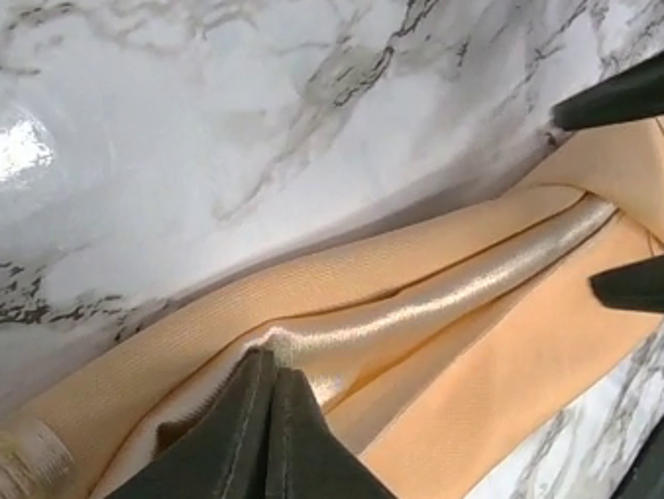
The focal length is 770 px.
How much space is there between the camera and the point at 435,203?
19.5 cm

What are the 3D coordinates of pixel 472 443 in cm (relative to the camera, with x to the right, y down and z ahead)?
(3.7, 5.1, 20.0)

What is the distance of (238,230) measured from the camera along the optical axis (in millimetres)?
144

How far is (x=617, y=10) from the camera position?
255 mm

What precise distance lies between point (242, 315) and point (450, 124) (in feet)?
0.264

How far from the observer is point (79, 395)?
0.391ft

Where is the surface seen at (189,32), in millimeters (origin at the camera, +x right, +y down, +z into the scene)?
(-23, -35, 124)

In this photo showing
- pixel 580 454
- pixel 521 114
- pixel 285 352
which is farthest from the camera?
pixel 580 454

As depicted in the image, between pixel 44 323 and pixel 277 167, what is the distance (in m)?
0.054

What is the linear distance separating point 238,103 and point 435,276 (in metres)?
0.066

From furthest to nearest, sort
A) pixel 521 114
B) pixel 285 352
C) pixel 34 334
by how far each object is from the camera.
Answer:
1. pixel 521 114
2. pixel 285 352
3. pixel 34 334

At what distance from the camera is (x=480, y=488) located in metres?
0.266

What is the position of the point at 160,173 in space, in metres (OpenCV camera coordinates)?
(-0.028, -0.012, 0.126)

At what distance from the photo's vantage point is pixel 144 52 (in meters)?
0.119

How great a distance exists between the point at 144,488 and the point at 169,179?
0.190 feet

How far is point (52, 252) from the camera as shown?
0.114 meters

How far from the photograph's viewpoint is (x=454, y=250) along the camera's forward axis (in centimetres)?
18.2

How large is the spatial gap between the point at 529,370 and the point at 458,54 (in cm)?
8.9

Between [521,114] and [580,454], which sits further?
[580,454]

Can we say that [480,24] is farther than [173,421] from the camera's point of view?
Yes

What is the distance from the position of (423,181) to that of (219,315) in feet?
0.236

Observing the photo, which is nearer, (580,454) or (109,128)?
(109,128)

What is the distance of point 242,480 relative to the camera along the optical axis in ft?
0.295
